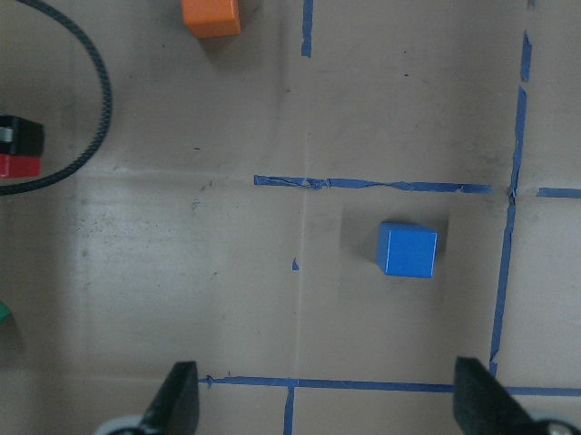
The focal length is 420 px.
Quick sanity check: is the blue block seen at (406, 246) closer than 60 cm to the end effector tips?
yep
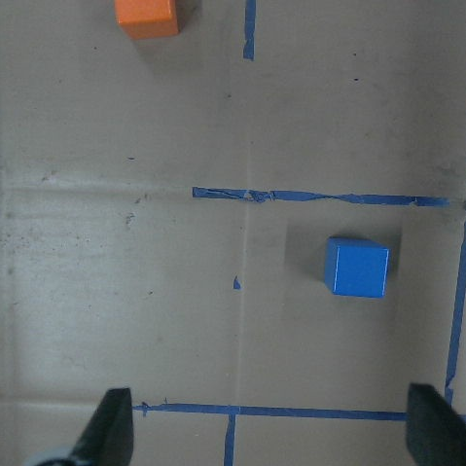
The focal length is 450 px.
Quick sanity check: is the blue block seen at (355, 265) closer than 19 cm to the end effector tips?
nope
